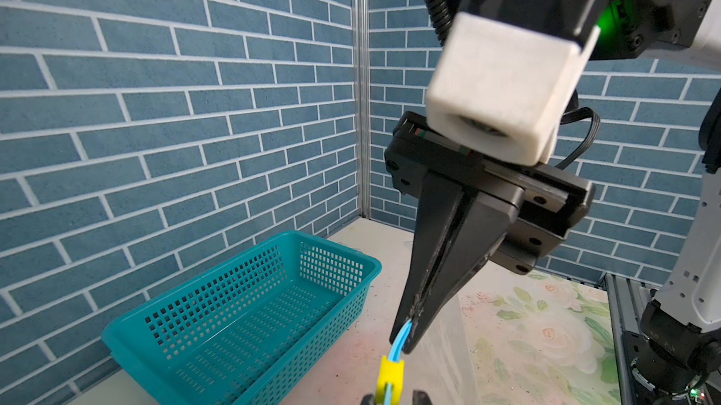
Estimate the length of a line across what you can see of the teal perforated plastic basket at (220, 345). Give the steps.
Real size ≈ 35.8 cm
Edge pixels: (158, 401), (311, 235)
Apparent size = sqrt((311 - 158)^2 + (401 - 235)^2) = 226 px
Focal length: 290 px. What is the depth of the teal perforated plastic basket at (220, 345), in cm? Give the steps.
Distance from the camera = focal length * real size / apparent size = 290 * 35.8 / 226 = 45.9 cm
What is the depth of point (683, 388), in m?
0.413
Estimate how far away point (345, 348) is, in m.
0.510
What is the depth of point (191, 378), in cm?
45.0
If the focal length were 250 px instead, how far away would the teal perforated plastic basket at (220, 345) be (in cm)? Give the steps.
Distance from the camera = focal length * real size / apparent size = 250 * 35.8 / 226 = 39.6 cm
